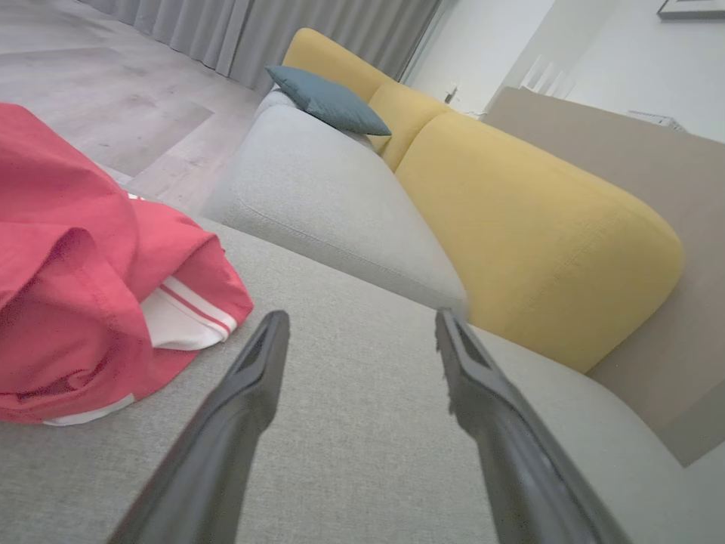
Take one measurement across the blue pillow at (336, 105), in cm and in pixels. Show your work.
Actual size ≈ 64.4 cm
Endpoints: (267, 68), (390, 134)
Size in pixels = sqrt((390 - 267)^2 + (134 - 68)^2) = 140 px
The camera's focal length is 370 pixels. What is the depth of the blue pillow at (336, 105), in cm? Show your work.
Distance from the camera = focal length * actual size / size in pixels = 370 * 64.4 / 140 = 170.2 cm
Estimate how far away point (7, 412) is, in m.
0.167
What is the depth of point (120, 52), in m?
2.153
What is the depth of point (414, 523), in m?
0.245
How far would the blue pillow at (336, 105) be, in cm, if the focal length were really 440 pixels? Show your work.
Distance from the camera = focal length * actual size / size in pixels = 440 * 64.4 / 140 = 202.4 cm
